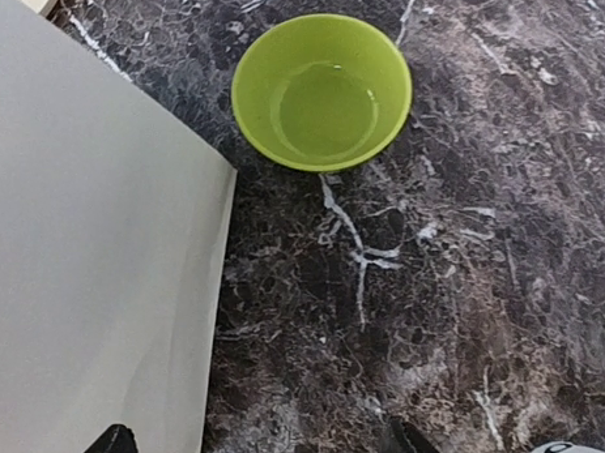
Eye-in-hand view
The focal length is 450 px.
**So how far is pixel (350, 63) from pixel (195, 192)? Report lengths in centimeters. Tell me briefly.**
About 14.4 cm, straight-line.

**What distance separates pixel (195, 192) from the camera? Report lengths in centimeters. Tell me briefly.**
The camera is 25.2 cm from pixel (195, 192).

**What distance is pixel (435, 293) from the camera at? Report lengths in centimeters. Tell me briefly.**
That's 28.7 cm.

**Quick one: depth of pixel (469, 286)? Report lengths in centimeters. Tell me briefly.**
Roughly 28.5 cm.

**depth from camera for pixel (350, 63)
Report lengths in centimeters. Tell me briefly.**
Roughly 30.0 cm from the viewpoint.

